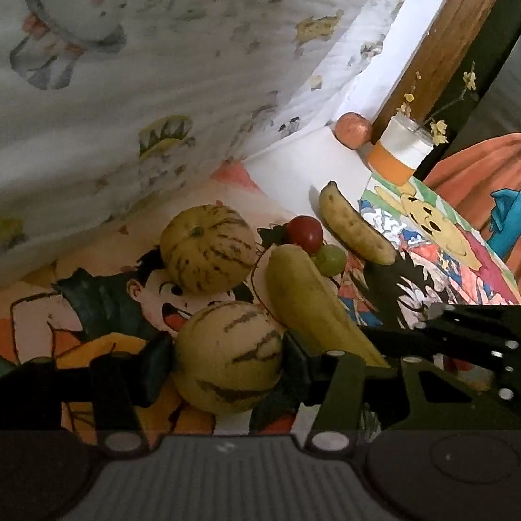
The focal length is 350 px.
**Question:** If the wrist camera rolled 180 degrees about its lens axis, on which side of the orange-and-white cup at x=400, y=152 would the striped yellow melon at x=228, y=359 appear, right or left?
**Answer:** right

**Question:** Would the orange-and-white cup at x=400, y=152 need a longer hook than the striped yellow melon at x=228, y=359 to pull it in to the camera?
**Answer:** yes

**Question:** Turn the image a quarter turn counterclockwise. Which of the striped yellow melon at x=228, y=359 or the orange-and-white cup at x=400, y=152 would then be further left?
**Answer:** the orange-and-white cup

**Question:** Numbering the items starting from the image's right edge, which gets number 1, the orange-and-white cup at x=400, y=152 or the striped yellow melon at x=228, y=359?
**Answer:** the orange-and-white cup

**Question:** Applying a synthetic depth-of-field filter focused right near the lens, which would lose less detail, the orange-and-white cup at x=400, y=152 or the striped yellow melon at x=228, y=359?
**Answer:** the striped yellow melon

